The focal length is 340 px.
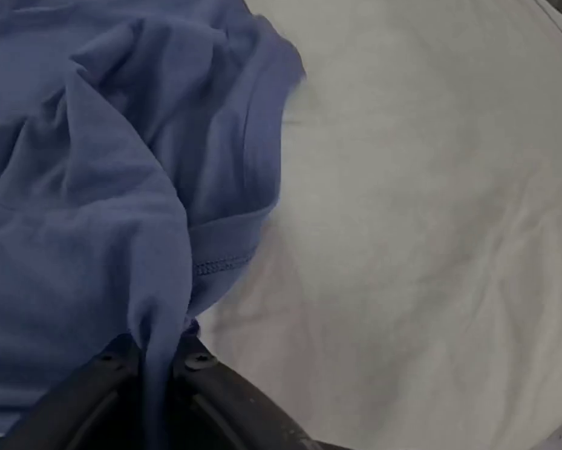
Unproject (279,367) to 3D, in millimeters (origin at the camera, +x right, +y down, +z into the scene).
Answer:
(2, 56, 133)

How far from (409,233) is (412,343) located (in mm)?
50

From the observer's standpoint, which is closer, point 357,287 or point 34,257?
point 34,257

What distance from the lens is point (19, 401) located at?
0.096m

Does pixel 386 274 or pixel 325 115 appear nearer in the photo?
pixel 386 274

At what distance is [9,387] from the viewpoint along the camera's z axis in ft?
0.322

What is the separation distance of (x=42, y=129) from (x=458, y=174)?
9.04 inches

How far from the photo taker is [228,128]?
162 mm

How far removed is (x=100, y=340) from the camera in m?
0.110

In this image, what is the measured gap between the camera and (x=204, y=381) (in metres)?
0.078

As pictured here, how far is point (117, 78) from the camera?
16.8 centimetres

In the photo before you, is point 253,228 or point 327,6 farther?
point 327,6

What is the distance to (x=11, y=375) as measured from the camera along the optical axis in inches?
3.93

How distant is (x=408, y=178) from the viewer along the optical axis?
0.583 ft

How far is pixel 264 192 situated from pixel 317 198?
26mm

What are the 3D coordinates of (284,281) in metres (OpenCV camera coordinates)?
(0.002, 0.023, 0.145)

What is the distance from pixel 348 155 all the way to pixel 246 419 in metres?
0.141

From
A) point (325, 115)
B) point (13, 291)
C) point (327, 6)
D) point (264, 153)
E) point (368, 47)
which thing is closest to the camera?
point (13, 291)

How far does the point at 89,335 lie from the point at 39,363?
0.087 feet

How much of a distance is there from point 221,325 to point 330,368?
0.049m

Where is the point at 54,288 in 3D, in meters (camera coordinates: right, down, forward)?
(-0.085, 0.027, 0.111)

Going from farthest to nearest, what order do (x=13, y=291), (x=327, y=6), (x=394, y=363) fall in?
(x=327, y=6) > (x=394, y=363) > (x=13, y=291)

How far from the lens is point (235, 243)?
139 mm
